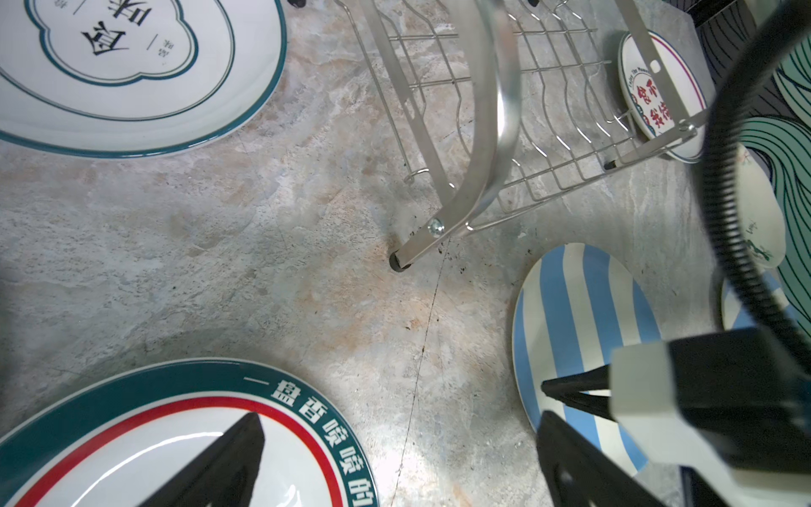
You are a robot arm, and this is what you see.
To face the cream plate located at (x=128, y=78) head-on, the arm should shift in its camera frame up.
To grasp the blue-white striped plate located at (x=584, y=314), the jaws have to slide right.
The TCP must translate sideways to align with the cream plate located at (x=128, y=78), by 6.7 in to the left.
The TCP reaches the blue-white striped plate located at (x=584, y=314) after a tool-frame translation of 7.4 in to the right, 3.4 in down and 6.7 in forward.
